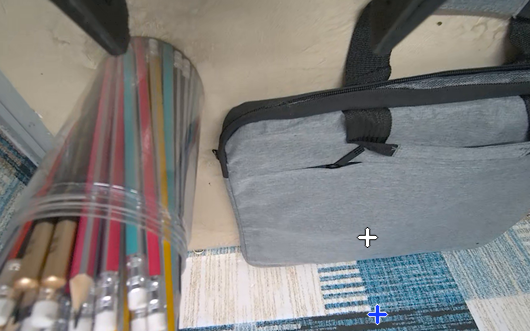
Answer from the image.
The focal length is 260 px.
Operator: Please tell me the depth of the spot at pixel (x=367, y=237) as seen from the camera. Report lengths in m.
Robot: around 0.374 metres
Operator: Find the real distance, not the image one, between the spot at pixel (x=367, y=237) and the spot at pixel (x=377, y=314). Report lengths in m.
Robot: around 0.125 metres
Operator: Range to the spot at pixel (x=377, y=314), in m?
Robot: around 0.402 metres
